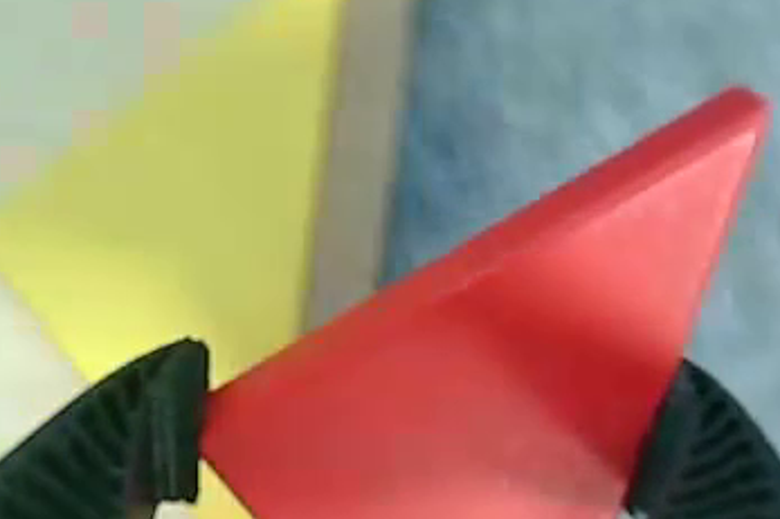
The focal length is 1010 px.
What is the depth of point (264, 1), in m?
0.140
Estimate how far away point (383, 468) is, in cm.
11.3
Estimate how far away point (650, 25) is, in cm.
14.8
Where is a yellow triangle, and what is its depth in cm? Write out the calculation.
Position in the image: (165, 228)
Opposite edges: (156, 87), (309, 272)
Size in the image = √((309 − 156)² + (272 − 87)²) = 240 px
Real size ≈ 3.4 cm
Distance = focal length × real size ÷ size in the image = 1010 × 3.4 ÷ 240 = 14.3 cm
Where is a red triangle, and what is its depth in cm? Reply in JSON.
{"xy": [434, 450], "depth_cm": 11.2}
